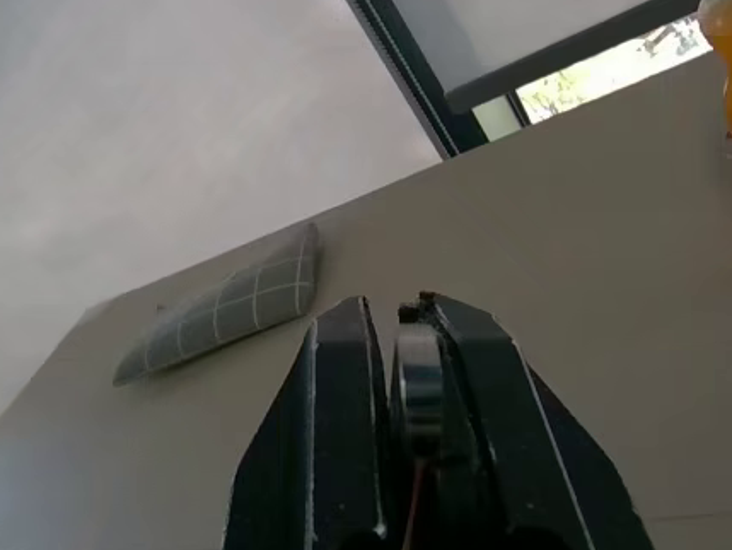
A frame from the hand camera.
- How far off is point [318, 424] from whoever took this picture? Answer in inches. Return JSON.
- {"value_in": 2.6}
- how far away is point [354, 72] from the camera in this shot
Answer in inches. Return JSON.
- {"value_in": 31.5}
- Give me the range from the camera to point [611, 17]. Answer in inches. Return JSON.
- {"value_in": 26.8}
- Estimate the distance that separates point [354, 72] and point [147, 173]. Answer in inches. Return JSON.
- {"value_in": 14.1}
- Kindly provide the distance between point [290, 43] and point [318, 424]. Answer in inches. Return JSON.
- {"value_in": 31.2}
